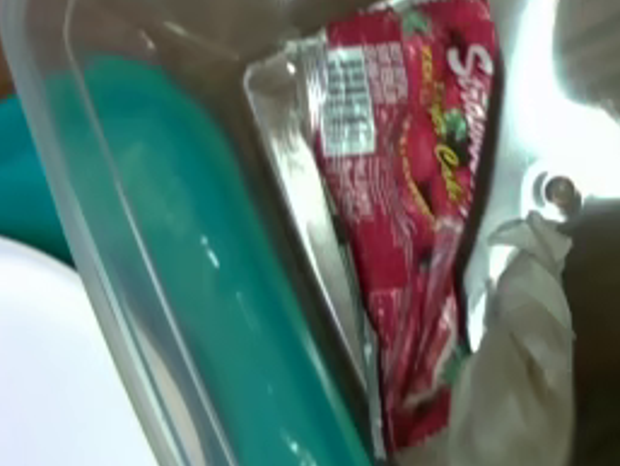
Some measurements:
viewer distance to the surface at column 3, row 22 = 0.18 meters
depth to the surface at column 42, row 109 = 0.18 meters
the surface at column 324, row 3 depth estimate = 0.24 meters
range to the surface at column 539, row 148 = 0.24 meters
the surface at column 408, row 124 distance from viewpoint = 0.23 meters
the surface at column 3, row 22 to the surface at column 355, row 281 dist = 0.11 meters
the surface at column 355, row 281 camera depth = 0.24 meters
